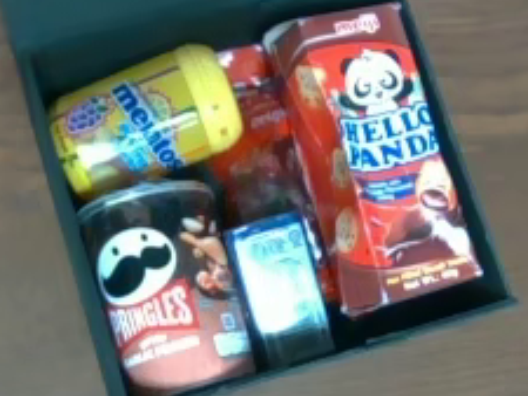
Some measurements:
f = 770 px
(1) How broad is the Hello Panda pouch? In centimeters, please.
Solution: 6.7 cm
(2) Work out how far the Hello Panda pouch is from the camera's viewpoint. In centimeters, please.
Solution: 36.1 cm
